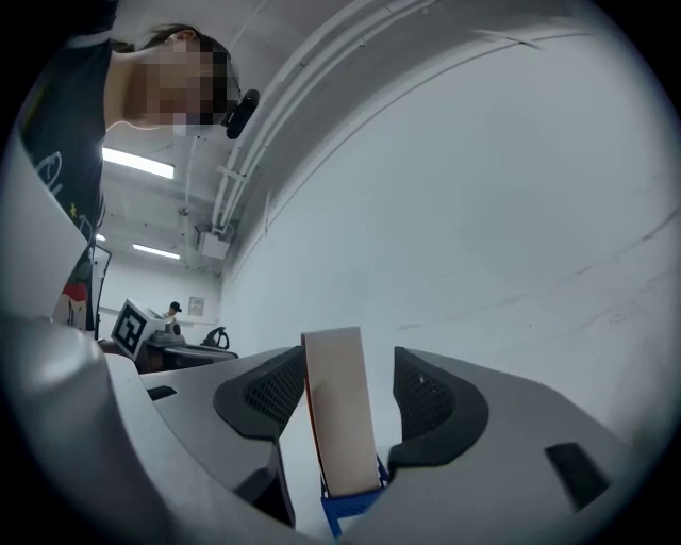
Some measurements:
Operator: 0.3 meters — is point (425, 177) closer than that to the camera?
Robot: no
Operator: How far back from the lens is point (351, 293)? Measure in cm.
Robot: 60.3
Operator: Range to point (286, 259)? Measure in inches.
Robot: 42.2
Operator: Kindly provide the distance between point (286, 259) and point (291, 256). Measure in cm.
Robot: 6.4
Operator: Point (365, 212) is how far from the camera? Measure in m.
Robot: 0.631
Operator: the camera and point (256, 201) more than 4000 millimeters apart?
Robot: no
